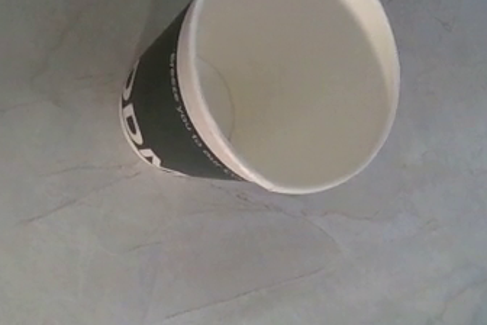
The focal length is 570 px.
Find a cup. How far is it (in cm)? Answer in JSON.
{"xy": [305, 99], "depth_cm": 23.5}
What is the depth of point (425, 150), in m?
0.374
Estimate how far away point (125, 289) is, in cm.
27.4
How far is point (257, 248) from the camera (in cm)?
31.0
